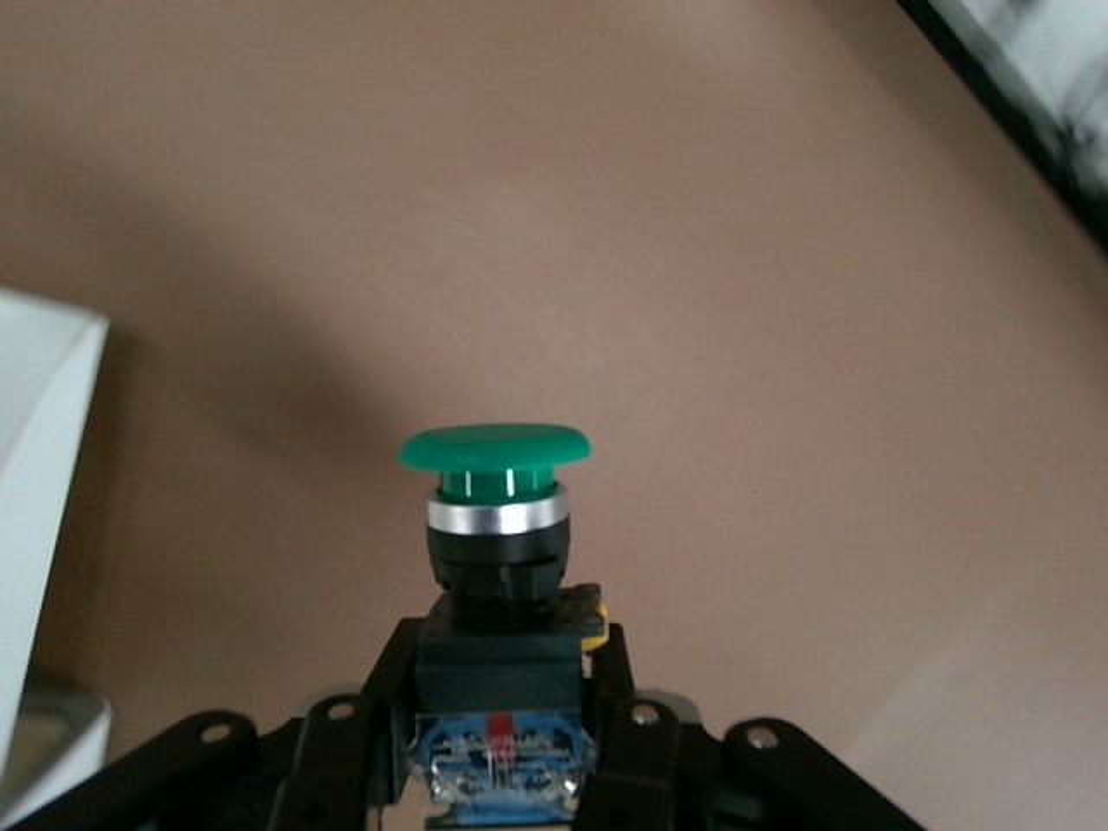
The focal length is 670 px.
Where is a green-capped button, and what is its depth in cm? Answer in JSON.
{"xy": [487, 463], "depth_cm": 11.9}
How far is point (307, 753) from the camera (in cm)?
10.6
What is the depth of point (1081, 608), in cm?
46.0
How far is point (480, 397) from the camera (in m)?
0.381
